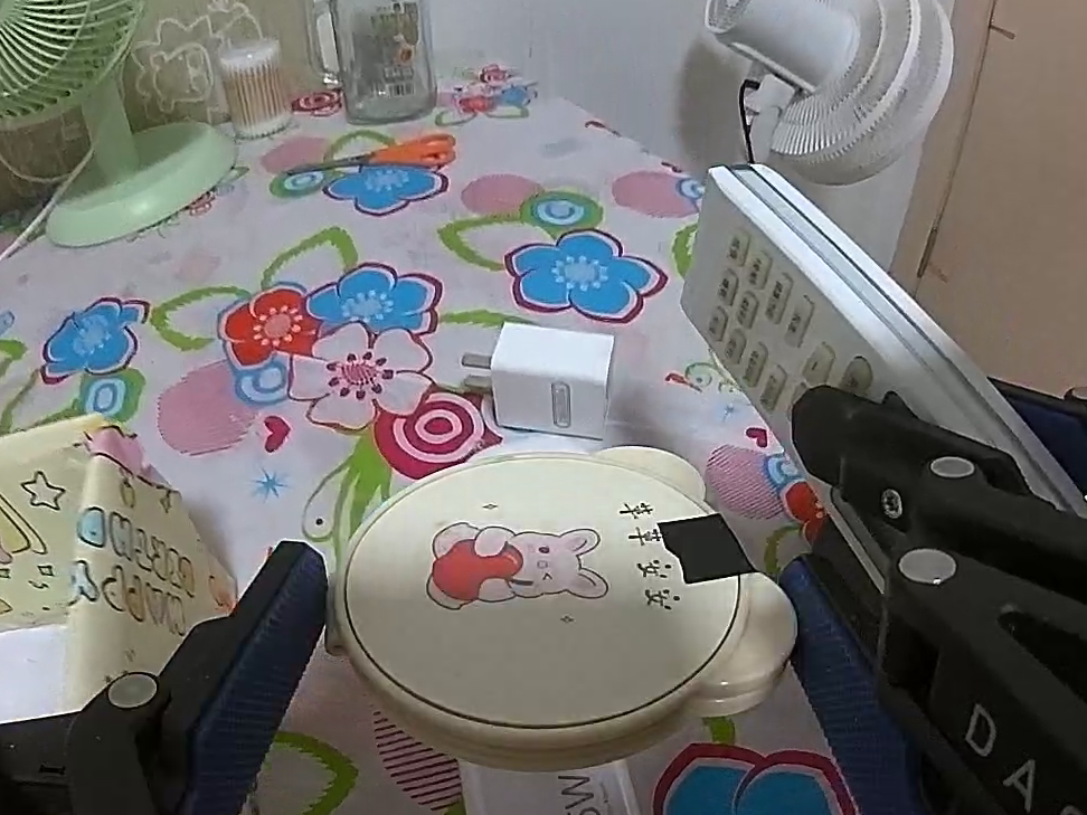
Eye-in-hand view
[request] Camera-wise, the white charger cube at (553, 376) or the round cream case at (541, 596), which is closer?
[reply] round cream case
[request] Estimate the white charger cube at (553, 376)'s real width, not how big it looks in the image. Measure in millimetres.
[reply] 45
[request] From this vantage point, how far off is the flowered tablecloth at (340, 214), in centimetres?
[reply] 42.2
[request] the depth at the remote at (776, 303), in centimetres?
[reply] 14.5
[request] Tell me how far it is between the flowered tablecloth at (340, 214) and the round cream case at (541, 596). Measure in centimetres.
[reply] 36.5
